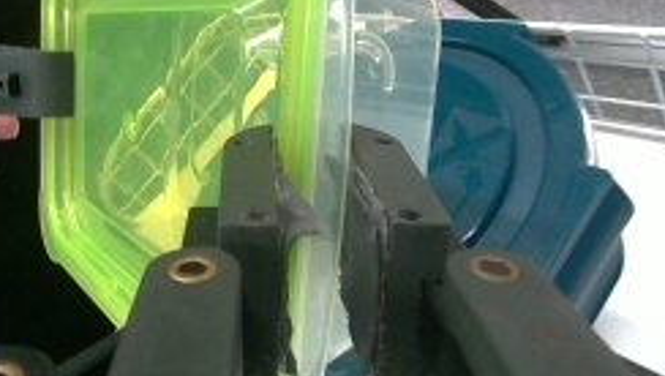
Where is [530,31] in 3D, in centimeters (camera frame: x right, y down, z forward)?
(7.6, -6.2, 23.8)

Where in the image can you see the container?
(186, 88)

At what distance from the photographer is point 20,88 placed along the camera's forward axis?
0.652ft

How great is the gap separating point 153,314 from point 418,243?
0.113ft

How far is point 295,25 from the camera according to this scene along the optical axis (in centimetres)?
9.8

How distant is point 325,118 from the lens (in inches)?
3.89

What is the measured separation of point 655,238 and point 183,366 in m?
0.21

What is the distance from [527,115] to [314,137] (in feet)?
0.38

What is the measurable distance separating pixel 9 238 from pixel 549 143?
121.7 cm

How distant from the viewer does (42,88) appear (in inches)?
7.82

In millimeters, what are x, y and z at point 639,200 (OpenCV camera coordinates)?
(110, 4, 232)

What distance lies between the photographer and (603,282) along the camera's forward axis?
0.17 meters

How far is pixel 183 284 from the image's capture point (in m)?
0.07

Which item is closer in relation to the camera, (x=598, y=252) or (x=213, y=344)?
(x=213, y=344)

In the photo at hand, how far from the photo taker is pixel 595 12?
1.44 m

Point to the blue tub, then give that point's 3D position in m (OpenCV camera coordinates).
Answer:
(513, 153), at (0.055, -0.011, 0.189)

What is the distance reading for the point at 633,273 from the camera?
21.8cm

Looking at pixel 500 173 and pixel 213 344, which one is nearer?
pixel 213 344
